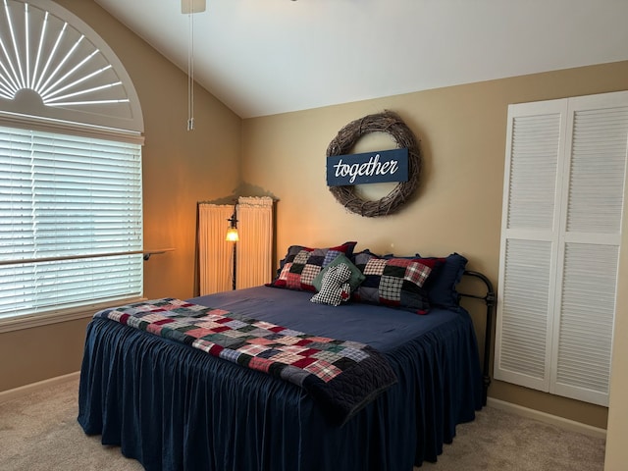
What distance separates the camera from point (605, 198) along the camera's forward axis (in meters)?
2.43

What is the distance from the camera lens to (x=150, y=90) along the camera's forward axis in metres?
3.54

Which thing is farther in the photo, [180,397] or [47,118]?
[47,118]

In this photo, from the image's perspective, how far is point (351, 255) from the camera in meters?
3.28

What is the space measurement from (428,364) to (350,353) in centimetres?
63

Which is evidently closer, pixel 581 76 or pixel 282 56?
pixel 581 76

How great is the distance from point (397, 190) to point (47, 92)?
8.63 ft

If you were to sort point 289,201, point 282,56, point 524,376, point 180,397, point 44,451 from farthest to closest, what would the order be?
point 289,201 > point 282,56 > point 524,376 > point 44,451 > point 180,397

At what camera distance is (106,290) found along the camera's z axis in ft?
11.2

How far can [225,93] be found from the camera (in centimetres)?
400

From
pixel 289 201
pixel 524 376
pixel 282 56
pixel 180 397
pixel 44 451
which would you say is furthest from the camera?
pixel 289 201

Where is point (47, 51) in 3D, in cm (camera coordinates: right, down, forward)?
(-189, -131, 297)

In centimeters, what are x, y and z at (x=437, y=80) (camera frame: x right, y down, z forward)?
(88, -110, 299)

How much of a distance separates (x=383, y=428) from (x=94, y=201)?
275 cm

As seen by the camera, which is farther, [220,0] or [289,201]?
[289,201]

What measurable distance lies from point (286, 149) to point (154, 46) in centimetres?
141

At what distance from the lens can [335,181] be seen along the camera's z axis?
3521 millimetres

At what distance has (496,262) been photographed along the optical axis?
284cm

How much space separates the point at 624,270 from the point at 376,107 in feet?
7.19

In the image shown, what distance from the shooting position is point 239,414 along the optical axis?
1.68 metres

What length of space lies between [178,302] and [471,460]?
6.33 ft

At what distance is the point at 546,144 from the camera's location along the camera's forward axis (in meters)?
2.61

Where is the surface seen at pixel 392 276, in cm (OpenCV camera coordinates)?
(53, 28, 283)
